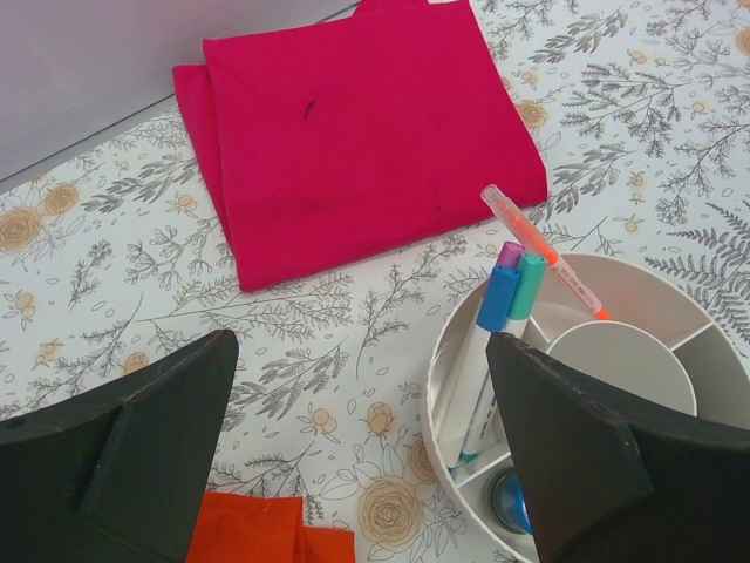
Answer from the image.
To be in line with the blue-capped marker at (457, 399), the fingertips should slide 5cm right.
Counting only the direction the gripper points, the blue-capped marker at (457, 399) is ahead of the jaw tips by 2cm.
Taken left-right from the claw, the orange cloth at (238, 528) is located 7cm left.
